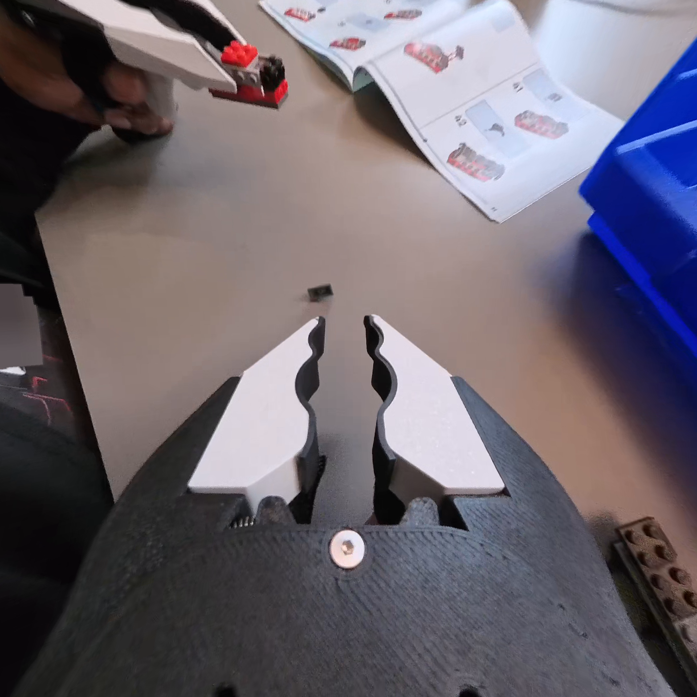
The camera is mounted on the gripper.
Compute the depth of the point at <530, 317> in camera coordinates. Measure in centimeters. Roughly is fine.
17 cm
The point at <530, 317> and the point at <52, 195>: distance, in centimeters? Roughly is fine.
39 cm
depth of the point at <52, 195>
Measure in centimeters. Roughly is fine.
25 cm
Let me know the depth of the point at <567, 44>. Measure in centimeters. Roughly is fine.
25 cm
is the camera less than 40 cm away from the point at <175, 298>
yep
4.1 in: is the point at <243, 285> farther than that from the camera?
yep
